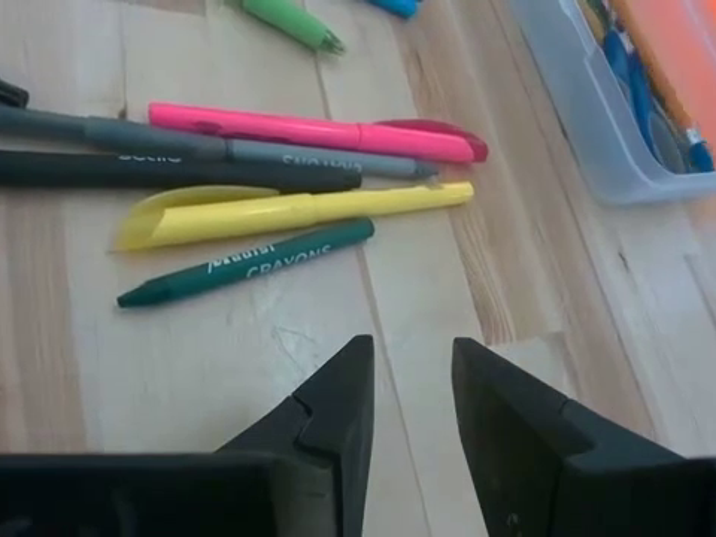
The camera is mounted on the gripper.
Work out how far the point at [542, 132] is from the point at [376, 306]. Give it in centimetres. Best guess: 14.4 cm.
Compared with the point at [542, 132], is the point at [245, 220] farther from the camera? no
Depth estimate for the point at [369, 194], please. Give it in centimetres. 18.2 cm or so.
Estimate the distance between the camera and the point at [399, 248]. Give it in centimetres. It's 18.8 cm away.
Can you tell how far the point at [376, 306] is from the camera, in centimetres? 17.5 cm.
